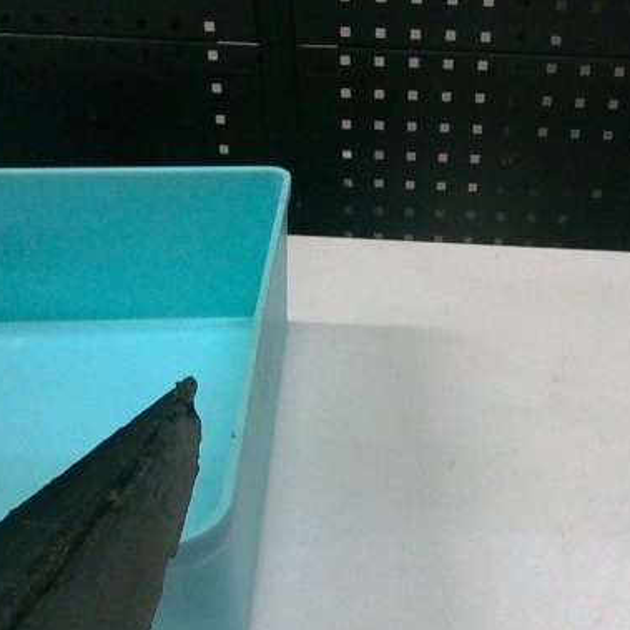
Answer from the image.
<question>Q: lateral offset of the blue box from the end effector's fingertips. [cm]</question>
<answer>25.6 centimeters to the left</answer>
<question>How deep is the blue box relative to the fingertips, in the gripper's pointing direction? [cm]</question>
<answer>25.3 centimeters</answer>
